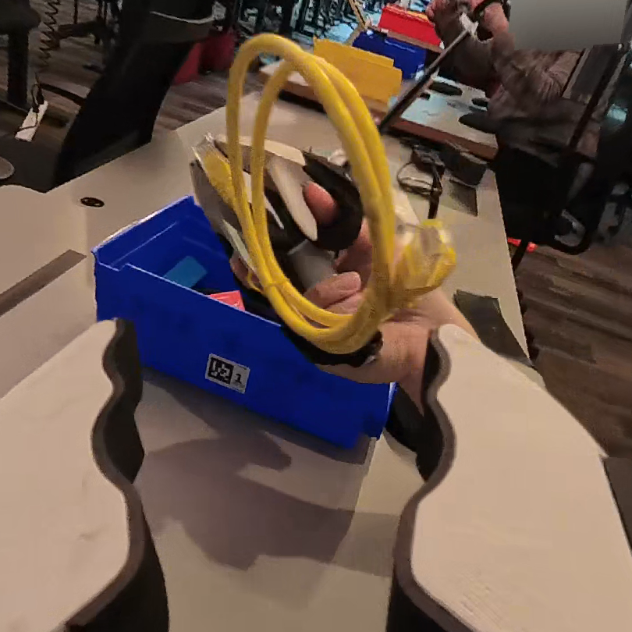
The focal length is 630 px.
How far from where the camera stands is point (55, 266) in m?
0.704

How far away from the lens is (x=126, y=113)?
52.04 inches

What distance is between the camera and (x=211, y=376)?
573 mm

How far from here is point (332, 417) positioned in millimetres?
558

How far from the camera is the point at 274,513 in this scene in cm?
47.7
